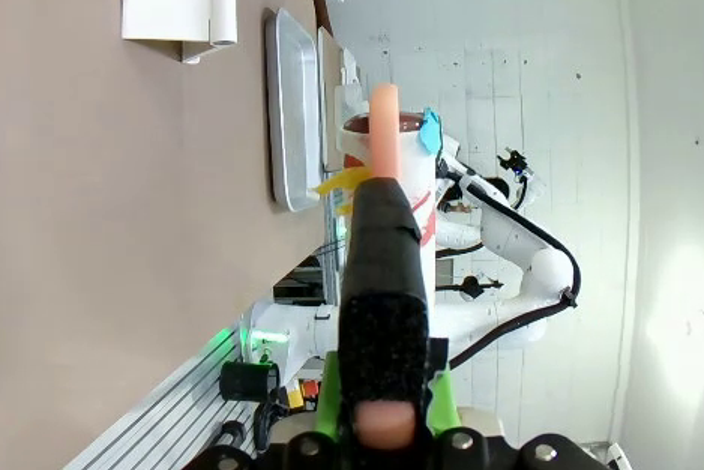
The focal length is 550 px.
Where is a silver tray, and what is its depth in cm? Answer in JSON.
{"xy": [303, 155], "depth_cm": 113.4}
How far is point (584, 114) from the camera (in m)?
3.48
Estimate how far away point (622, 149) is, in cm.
345.5
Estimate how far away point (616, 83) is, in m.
3.41
